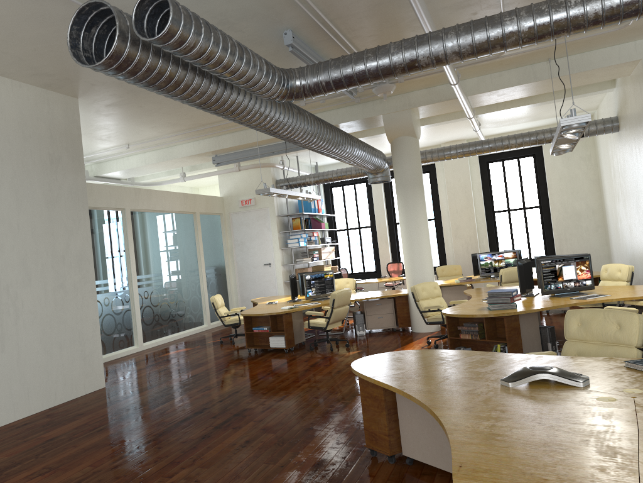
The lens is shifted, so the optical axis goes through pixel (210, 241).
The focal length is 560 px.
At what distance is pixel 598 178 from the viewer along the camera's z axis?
1452 cm

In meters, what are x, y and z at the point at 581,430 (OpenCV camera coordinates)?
(1.80, 0.91, 2.70)

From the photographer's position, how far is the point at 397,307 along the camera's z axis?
35.4 ft

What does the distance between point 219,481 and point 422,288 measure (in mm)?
5952

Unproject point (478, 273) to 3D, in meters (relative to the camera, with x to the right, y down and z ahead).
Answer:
(6.08, 0.73, 12.63)

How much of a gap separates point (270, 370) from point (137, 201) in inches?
211

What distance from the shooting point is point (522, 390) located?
346 cm

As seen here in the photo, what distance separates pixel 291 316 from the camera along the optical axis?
9.90m

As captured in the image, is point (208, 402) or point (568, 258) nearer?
point (208, 402)

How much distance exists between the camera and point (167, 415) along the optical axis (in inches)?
256

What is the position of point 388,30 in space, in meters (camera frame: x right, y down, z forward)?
(2.28, -2.70, 7.14)

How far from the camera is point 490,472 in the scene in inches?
91.6

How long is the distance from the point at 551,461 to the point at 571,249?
14.9 metres

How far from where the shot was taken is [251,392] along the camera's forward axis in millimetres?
7203

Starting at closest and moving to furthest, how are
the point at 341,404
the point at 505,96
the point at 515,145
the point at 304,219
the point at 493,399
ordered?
the point at 493,399 → the point at 341,404 → the point at 505,96 → the point at 515,145 → the point at 304,219

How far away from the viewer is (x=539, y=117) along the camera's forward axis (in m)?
13.8

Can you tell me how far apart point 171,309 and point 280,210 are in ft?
14.5

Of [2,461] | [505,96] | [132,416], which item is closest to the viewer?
[2,461]

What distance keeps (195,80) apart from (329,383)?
168 inches

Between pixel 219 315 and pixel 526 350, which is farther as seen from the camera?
pixel 219 315

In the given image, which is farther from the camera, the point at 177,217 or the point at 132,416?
the point at 177,217

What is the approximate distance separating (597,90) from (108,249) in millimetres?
10230

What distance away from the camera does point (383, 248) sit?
17.3 m
